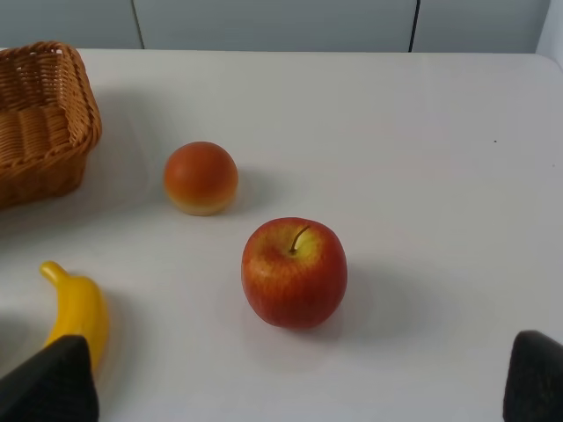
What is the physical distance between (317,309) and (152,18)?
60.2cm

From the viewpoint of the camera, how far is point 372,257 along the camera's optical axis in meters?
0.453

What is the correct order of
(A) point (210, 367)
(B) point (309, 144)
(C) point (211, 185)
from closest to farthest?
1. (A) point (210, 367)
2. (C) point (211, 185)
3. (B) point (309, 144)

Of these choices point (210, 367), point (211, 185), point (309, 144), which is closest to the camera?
point (210, 367)

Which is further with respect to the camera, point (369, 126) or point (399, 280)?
point (369, 126)

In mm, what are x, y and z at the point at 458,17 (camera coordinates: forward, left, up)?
(754, -244, 272)

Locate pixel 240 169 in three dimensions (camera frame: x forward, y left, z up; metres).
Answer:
(0.527, 0.042, 0.042)

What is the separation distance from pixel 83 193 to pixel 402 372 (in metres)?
0.325

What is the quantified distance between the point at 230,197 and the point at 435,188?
192 millimetres

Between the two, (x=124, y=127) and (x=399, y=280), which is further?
(x=124, y=127)

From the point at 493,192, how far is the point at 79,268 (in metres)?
0.373

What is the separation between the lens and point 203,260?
451 mm

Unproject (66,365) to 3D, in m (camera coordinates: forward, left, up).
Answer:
(0.102, 0.041, -0.029)

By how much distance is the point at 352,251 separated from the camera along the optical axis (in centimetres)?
45.8

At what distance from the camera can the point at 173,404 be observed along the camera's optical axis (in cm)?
37.2

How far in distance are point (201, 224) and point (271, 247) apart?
0.118m

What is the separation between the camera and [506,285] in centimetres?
43.6

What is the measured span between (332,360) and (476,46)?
575 mm

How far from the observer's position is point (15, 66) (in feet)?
1.843

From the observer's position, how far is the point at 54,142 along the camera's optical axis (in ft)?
1.755

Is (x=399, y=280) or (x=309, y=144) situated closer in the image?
(x=399, y=280)

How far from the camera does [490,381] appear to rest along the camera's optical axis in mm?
383

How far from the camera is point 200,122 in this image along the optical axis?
0.576 m
